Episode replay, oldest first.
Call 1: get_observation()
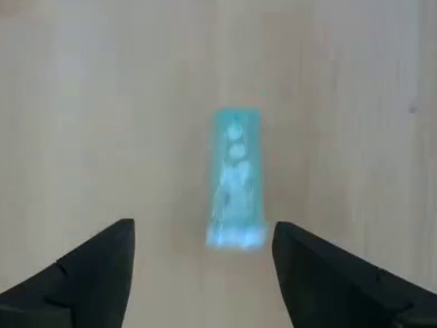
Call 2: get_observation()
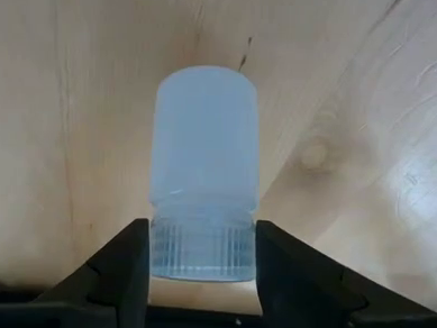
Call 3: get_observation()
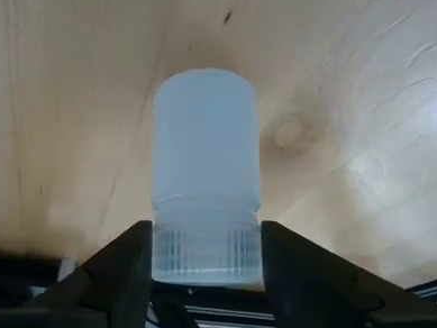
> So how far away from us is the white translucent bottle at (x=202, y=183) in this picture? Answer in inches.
3.9
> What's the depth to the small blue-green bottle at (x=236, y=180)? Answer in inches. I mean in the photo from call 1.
7.1
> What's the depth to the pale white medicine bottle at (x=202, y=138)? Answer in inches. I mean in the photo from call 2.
4.1
